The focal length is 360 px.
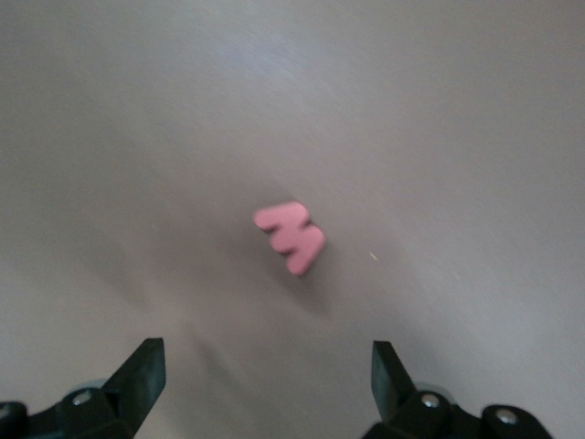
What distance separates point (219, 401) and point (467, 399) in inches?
5.32

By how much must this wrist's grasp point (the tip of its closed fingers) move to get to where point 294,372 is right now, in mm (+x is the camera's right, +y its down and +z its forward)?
(11, 22, 26)

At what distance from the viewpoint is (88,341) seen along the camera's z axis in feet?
0.624

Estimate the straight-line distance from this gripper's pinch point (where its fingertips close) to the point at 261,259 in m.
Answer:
0.044

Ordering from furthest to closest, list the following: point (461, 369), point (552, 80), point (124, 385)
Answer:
1. point (461, 369)
2. point (552, 80)
3. point (124, 385)

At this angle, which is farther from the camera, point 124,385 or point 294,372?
point 294,372

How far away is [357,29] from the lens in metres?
0.165

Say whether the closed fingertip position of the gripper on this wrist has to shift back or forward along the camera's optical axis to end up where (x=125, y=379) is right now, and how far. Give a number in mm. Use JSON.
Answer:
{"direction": "back", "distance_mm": 46}

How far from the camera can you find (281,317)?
18.6 cm

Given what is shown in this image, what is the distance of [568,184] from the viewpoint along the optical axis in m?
0.173

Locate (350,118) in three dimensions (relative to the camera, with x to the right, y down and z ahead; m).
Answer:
(0.027, -0.050, 0.171)

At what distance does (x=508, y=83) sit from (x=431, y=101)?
37 millimetres

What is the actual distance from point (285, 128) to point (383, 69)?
0.177ft

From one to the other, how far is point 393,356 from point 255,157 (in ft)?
0.355

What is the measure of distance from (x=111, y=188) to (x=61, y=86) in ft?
0.179

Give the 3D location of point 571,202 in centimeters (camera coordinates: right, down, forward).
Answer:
(13.8, -0.9, 17.4)

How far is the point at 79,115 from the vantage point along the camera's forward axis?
0.173m

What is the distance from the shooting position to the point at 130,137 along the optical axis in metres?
0.174

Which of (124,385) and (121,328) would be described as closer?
(124,385)

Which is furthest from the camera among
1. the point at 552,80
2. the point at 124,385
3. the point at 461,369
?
the point at 461,369

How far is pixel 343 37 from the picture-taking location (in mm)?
166

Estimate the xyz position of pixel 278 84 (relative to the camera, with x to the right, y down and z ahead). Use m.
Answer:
(-0.008, -0.065, 0.169)

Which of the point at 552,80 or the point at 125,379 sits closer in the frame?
the point at 125,379

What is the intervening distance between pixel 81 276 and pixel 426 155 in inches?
7.39

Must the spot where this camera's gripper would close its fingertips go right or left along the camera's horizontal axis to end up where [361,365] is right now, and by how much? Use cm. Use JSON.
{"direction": "right", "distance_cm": 4.7}

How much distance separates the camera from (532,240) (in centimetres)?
17.7

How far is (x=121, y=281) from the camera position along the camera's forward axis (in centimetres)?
18.5
